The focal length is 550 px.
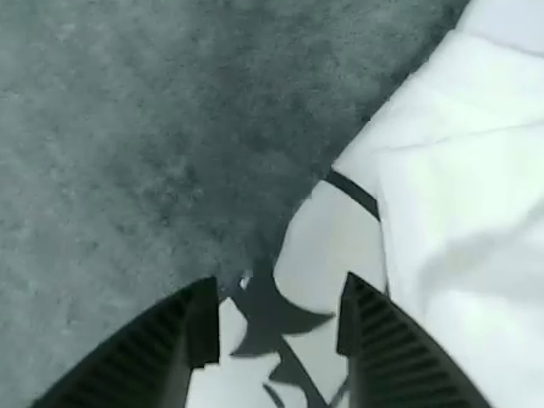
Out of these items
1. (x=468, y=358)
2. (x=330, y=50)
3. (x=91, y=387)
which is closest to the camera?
(x=91, y=387)

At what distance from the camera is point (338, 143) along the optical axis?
0.618 feet

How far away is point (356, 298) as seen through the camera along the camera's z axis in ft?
0.402

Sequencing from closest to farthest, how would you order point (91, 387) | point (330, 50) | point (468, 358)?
1. point (91, 387)
2. point (468, 358)
3. point (330, 50)

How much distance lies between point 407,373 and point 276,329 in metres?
0.078

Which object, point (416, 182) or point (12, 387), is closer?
point (416, 182)

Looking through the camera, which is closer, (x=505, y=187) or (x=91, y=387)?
(x=91, y=387)

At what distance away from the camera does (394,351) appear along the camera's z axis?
103 millimetres

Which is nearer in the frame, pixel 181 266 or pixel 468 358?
pixel 468 358

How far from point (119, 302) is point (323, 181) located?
85mm

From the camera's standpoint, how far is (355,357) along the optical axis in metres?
0.105

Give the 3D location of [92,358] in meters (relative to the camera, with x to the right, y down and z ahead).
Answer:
(-0.032, 0.028, 0.099)

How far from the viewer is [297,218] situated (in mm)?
174

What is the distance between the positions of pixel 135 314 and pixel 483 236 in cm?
11.8

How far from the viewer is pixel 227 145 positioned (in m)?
0.194

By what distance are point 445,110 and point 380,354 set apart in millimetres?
93

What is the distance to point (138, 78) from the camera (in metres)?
0.202

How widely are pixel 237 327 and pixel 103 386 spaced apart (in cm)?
8.2

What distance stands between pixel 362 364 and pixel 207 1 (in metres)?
0.149

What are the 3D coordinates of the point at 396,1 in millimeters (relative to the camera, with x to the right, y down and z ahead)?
(42, -69, 189)

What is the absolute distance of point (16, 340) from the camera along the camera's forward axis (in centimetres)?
20.1

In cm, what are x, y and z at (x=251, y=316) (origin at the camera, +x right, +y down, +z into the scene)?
(-0.7, 3.5, 17.2)

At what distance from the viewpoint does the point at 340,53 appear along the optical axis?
0.627 feet
